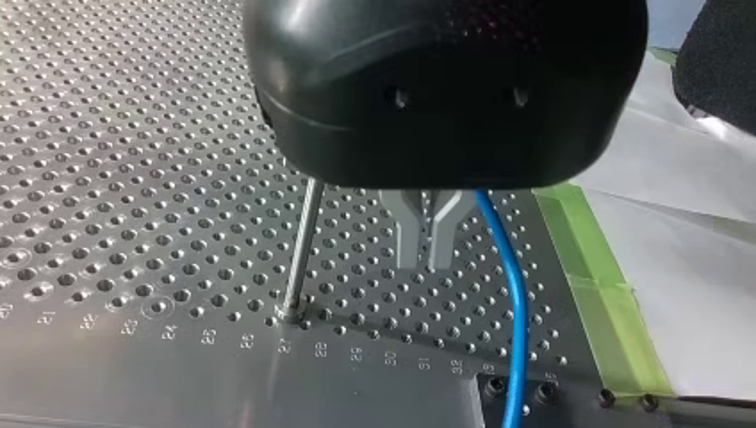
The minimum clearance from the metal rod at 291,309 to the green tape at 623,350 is 19 centimetres.
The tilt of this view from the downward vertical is 50°.
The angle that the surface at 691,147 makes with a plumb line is 85°.
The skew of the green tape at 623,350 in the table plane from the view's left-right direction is 89°.
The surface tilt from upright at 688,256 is 89°.
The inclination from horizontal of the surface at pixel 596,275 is 0°.
